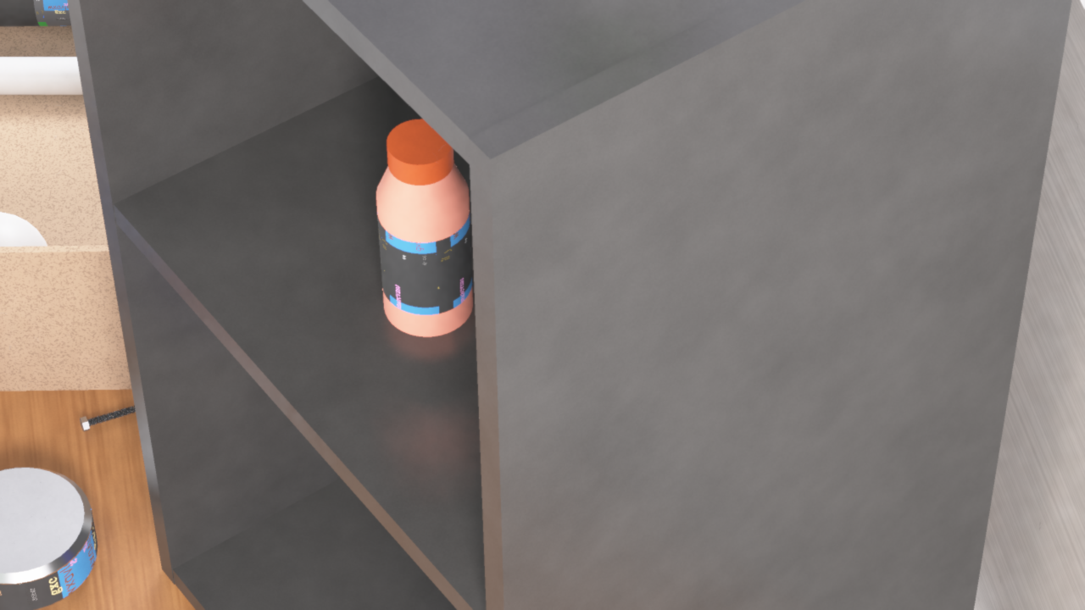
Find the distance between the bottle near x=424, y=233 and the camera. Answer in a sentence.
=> The camera's distance to the bottle near x=424, y=233 comes out to 1.4 meters.
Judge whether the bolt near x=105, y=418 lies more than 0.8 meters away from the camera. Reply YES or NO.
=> YES.
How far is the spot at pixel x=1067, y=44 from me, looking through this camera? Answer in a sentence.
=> The spot at pixel x=1067, y=44 has a depth from the camera of 1.4 meters.
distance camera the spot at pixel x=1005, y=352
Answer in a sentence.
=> The photo places the spot at pixel x=1005, y=352 at a depth of 1.4 meters.
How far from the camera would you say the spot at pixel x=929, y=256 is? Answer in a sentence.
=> In camera coordinates, the spot at pixel x=929, y=256 has a depth of 1.3 meters.
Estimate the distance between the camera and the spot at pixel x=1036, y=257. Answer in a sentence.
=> As far as I can tell, the spot at pixel x=1036, y=257 is 1.5 meters from the camera.
